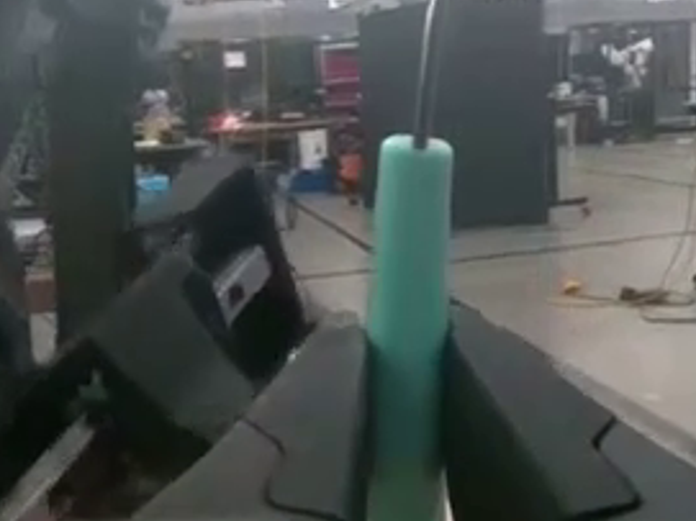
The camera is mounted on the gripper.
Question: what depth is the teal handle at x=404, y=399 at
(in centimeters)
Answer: approx. 9.5 cm

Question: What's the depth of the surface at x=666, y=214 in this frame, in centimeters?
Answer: approx. 508.5 cm

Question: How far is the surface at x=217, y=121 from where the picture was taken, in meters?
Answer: approx. 5.271 m

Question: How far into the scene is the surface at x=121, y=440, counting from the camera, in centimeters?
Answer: approx. 16.6 cm

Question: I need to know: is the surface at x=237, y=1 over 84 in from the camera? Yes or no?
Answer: yes

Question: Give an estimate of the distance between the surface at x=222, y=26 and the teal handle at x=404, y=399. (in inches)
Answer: approx. 212.1 in

